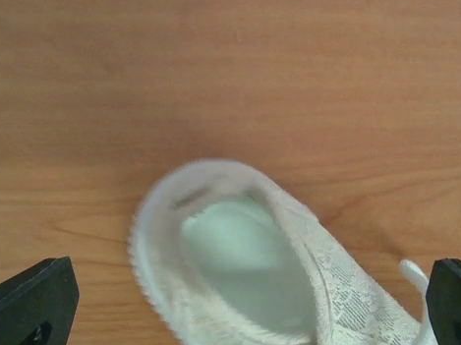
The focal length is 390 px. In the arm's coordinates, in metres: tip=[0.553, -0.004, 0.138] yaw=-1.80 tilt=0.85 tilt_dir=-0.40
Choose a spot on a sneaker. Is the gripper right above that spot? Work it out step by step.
Sneaker: at (259, 293)
Where the gripper would land: (213, 292)
Error right in the picture ≈ 0.024 m
Error up in the picture ≈ -0.001 m
Picture right, in the arm's axes = (cos(yaw), sin(yaw)) = (cos(-1.80), sin(-1.80)) = (-0.227, -0.974)
Picture up, in the arm's axes = (-sin(yaw), cos(yaw)) = (0.974, -0.227)
Move = error right * picture right + error up * picture up = 0.024 * (-0.227, -0.974) + (-0.001) * (0.974, -0.227) = (-0.006, -0.023) m
Goal = tip + move = (0.553, -0.004) + (-0.006, -0.023) = (0.547, -0.027) m
Distance to move = sqrt((-0.006)^2 + (-0.023)^2) = 0.024 m
Lined up (within 0.02 m)? 0.024 >= 0.02, so no
